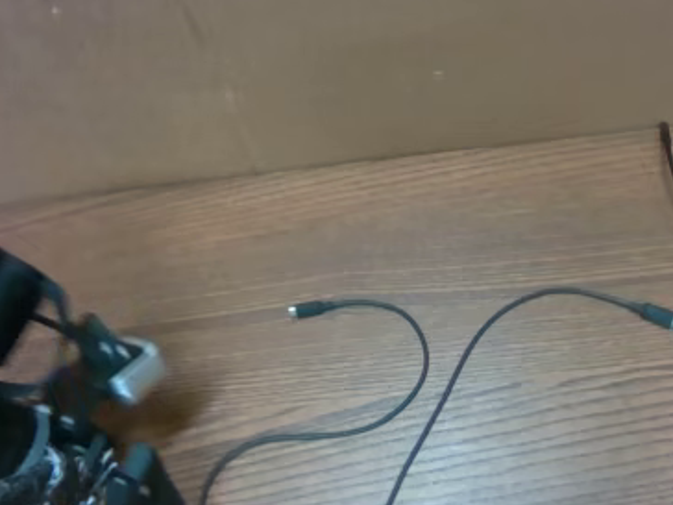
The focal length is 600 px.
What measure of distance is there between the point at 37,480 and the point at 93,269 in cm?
58.8

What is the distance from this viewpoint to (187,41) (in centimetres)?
51.1

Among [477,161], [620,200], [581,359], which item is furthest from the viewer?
[477,161]

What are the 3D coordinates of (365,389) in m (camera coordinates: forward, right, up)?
(0.526, 0.027, -0.121)

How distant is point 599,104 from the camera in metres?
0.580

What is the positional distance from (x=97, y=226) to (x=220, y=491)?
0.315 meters

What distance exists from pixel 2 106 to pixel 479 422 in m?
0.506

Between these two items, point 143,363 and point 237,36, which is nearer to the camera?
point 143,363

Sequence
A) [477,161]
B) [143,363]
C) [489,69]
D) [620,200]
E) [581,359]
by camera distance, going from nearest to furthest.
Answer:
[143,363]
[581,359]
[489,69]
[620,200]
[477,161]

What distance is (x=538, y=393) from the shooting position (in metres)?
0.498

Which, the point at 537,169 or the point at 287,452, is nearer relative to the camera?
the point at 287,452

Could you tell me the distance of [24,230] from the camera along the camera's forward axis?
0.675 m

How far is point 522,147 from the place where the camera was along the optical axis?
2.044 ft

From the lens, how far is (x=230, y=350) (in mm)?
566

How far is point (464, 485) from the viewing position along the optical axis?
472mm

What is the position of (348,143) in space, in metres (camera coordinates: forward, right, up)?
(0.623, 0.014, 0.112)

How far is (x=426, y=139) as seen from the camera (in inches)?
24.39

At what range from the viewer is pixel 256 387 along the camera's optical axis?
0.544m

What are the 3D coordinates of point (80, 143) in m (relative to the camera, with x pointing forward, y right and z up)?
(0.616, -0.248, 0.106)

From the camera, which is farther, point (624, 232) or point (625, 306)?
point (624, 232)

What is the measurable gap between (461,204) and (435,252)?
0.200 ft

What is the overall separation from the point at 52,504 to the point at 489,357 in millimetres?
474

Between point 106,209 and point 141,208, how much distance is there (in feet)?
0.128
